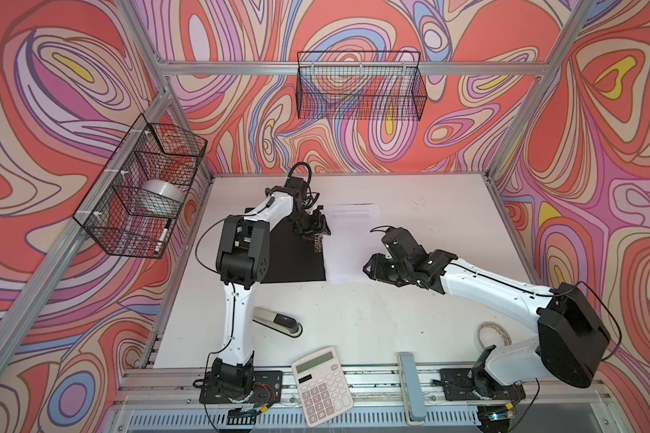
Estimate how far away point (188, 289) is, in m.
0.92
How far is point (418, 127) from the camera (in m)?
1.12
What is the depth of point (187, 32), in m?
0.85
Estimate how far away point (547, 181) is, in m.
0.94
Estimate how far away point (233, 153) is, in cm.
119.6
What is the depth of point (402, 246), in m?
0.65
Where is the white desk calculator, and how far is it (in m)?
(319, 381), 0.737 m
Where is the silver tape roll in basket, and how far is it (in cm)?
(163, 188), 75.8 cm
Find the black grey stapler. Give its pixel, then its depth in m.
(286, 325), 0.799 m
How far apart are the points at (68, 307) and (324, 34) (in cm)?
92.3
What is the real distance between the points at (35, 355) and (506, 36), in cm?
136.7
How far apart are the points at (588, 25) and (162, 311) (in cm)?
147.1
